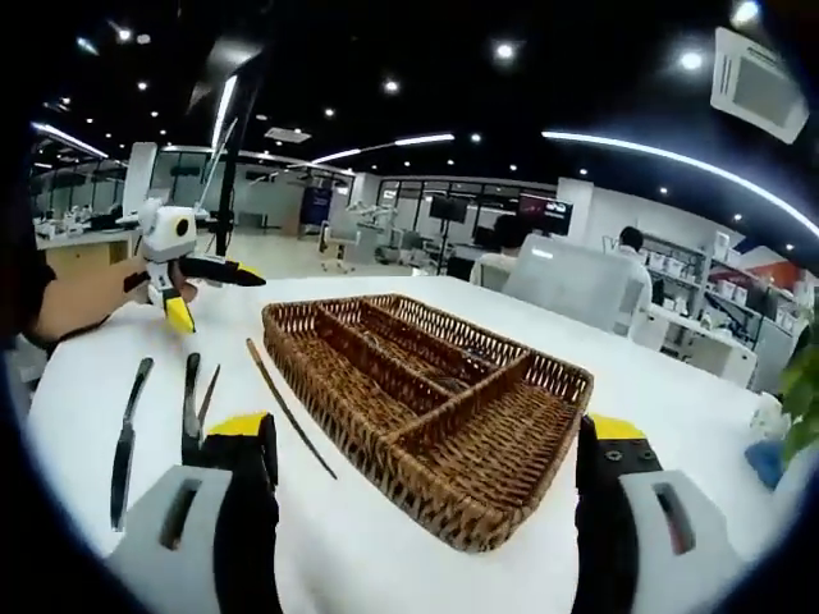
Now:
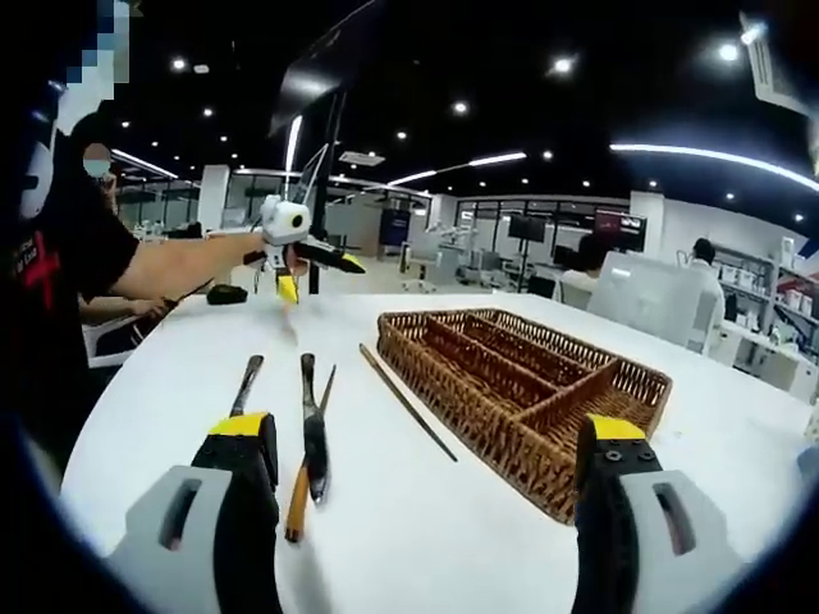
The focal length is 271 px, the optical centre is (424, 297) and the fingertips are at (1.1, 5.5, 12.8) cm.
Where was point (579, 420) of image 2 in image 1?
[485, 424]
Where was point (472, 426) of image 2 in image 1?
[350, 439]
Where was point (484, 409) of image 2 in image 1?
[355, 425]
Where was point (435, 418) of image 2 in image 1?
[315, 426]
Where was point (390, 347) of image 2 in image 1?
[273, 344]
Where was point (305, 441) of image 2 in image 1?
[182, 457]
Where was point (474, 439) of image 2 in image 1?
[353, 453]
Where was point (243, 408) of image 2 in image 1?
[133, 419]
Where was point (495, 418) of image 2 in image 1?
[367, 437]
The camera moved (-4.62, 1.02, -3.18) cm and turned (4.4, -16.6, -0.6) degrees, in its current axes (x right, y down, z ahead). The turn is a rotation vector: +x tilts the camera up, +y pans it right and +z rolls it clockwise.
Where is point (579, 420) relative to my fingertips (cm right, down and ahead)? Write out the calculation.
Same point in image 1: (485, 424)
Lens distortion: too large to triangulate
Depth ≈ 23.6 cm
Right of the camera ≈ 16.7 cm
Down from the camera ≈ 13.2 cm
Offset = (right, down, depth) - fingertips = (16.7, 13.2, 23.6) - (1.1, 5.5, 12.8) = (15.6, 7.7, 10.8) cm
Between the fingers? no
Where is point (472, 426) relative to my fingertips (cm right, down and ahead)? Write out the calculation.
Same point in image 1: (350, 439)
Lens distortion: too large to triangulate
Depth ≈ 20.5 cm
Right of the camera ≈ 4.1 cm
Down from the camera ≈ 10.7 cm
Offset = (right, down, depth) - fingertips = (4.1, 10.7, 20.5) - (1.1, 5.5, 12.8) = (3.0, 5.2, 7.7) cm
Between the fingers? no
